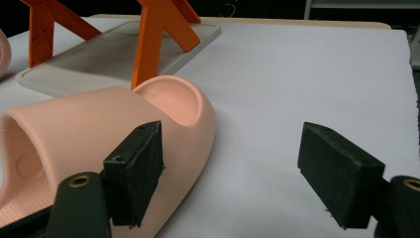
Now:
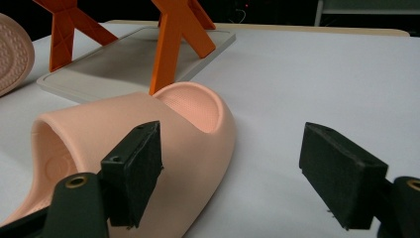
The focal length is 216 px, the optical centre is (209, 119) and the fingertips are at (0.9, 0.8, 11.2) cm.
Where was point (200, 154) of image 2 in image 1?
[178, 147]
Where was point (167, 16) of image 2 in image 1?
[148, 8]
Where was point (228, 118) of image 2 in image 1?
[207, 111]
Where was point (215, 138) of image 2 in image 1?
[193, 131]
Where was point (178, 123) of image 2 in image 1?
[155, 116]
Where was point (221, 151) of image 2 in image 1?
[200, 143]
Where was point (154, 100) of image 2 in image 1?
[131, 94]
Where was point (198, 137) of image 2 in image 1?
[176, 130]
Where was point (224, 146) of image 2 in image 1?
[203, 139]
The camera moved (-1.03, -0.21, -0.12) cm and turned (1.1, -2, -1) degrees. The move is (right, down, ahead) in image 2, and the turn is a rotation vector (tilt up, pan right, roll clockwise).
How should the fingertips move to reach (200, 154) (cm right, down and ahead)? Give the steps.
Same point in image 1: (178, 147)
Lens distortion: small
Corrected for the turn = (178, 147) rotated by (-1.1, 2, 1) degrees = (185, 151)
Disparity in x = 185 - 200 = -15 px
Pixels from centre = 185 - 209 = -24 px
Depth = (focal length · move right - pixels from centre · move ahead) / disparity = (216 · (-1.03) - (-24) · (-0.12)) / (-15) = (-222.48 - 2.88) / (-15) = -225.36 / (-15) = 15.0 cm
Right of the camera = (x - centre x) · depth / focal length = (200 - 209) · 15.0 / 216 = -0.6 cm
Down from the camera = (y - centre y) · depth / focal length = (154 - 119) · 15.0 / 216 = 2.4 cm
From the fingertips = (right, down, depth) - fingertips = (-0.6, 2.4, 15.0) - (0.9, 0.8, 11.2) = (-1.5, 1.6, 3.8) cm
Between the fingers? no
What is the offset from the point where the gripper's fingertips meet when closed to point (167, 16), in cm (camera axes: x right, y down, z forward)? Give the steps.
Same point in image 1: (148, 8)
Lens distortion: small
Corrected for the turn = (148, 8) rotated by (-1.1, 2, 1) degrees = (158, 13)
Disparity in x = 158 - 167 = -9 px, too small to triangulate
Depth ≈ 23.1 cm
Right of the camera ≈ -4.5 cm
Down from the camera ≈ -11.2 cm
From the fingertips = (right, down, depth) - fingertips = (-4.5, -11.2, 23.1) - (0.9, 0.8, 11.2) = (-5.4, -12.0, 11.9) cm
Between the fingers? no
